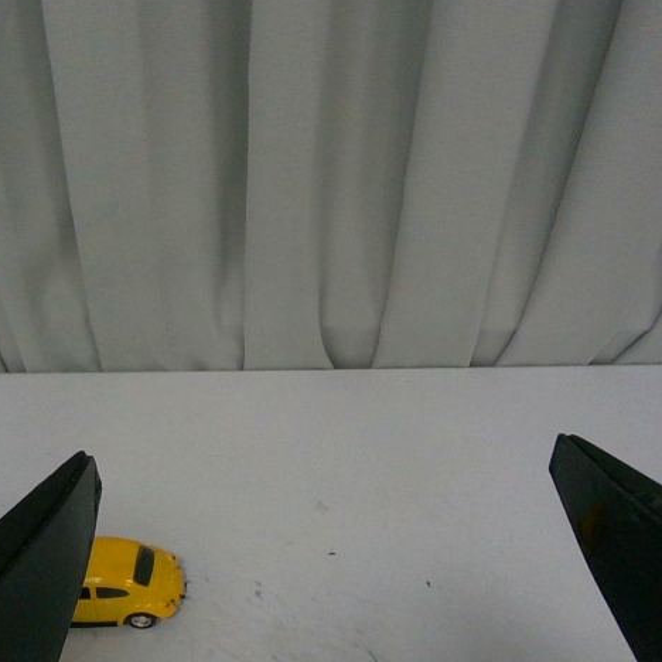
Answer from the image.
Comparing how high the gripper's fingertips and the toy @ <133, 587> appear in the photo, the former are higher.
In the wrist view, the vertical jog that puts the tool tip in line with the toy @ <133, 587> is 218 mm down.
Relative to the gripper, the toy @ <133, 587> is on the left.
